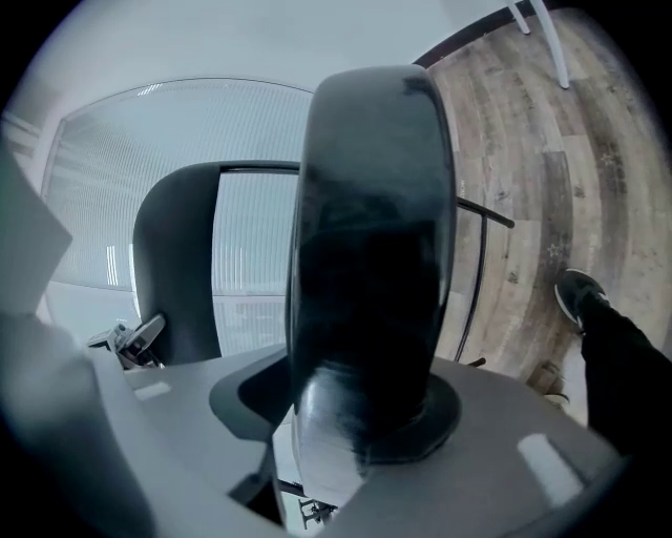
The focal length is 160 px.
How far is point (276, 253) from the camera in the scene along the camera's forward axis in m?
0.718

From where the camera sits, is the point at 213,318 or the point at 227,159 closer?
the point at 213,318

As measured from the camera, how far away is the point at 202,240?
0.226 m

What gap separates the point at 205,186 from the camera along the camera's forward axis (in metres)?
0.207

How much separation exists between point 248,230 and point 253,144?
0.410 meters

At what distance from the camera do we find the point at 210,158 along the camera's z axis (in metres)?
0.522

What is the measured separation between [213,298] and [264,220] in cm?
44.0

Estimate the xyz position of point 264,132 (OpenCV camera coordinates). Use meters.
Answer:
(-0.338, -0.633, 0.578)

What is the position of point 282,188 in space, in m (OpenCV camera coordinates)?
(-0.244, -0.364, 0.672)

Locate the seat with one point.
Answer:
[373,262]

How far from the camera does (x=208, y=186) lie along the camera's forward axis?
209mm

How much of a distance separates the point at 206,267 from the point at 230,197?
534 mm

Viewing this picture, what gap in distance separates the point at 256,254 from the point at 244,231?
0.395 feet

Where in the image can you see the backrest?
(179,262)

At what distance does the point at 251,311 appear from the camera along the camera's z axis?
2.329 ft

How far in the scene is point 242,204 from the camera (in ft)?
2.054

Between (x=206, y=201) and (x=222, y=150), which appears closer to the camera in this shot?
(x=206, y=201)

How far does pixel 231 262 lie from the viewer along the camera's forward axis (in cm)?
65.3
